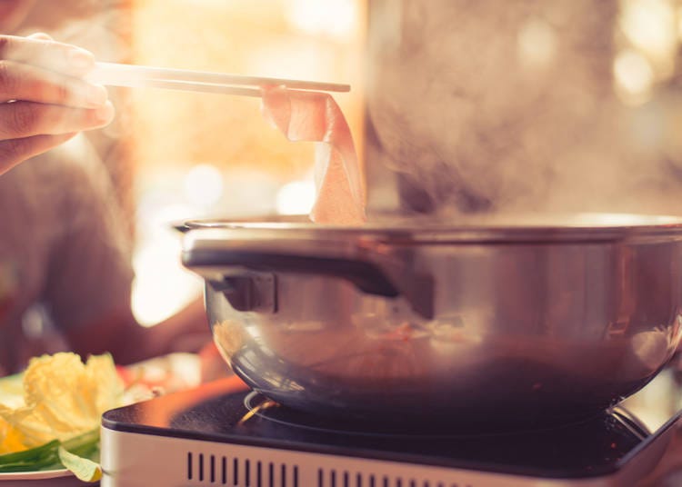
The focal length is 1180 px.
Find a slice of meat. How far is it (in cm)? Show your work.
Pixel: (328, 154)
Endpoints: (281, 86), (357, 223)
Apparent size = √((357 − 281)² + (223 − 86)²) = 157 px
Actual size ≈ 10.1 cm
Distance from the camera = focal length × actual size / apparent size = 1180 × 10.1 / 157 = 75.9 cm
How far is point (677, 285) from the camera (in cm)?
62.6
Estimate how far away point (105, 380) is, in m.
0.791
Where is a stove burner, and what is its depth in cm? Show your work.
Pixel: (404, 429)
Endpoints: (243, 418), (646, 434)
Apparent size = √((646 − 243)² + (434 − 418)²) = 403 px
Actual size ≈ 21.1 cm
Distance from the camera = focal length × actual size / apparent size = 1180 × 21.1 / 403 = 61.8 cm
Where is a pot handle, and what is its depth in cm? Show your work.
Pixel: (320, 266)
Endpoints: (184, 252), (433, 288)
Apparent size = √((433 − 184)² + (288 − 252)²) = 252 px
Actual size ≈ 11.9 cm
Distance from the camera = focal length × actual size / apparent size = 1180 × 11.9 / 252 = 55.7 cm
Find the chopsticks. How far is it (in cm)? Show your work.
Pixel: (196, 81)
Endpoints: (89, 74), (349, 90)
Apparent size = √((349 − 89)² + (90 − 74)²) = 260 px
Actual size ≈ 14.9 cm
Distance from the camera = focal length × actual size / apparent size = 1180 × 14.9 / 260 = 67.6 cm
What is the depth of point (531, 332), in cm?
56.5
